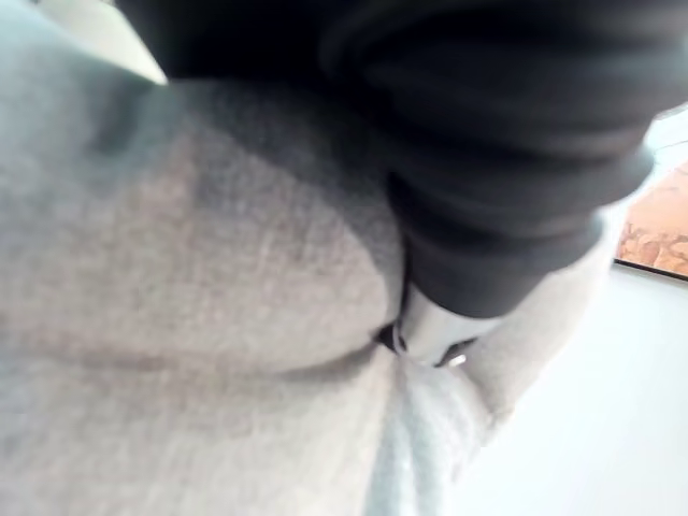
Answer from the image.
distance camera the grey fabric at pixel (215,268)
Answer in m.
0.069 m
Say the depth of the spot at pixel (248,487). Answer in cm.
7.7 cm
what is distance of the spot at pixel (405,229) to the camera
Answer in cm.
7.1 cm
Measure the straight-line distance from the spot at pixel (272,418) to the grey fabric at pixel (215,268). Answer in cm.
4.0 cm
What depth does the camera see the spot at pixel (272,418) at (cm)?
8.0 cm
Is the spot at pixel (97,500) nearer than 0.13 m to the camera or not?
yes
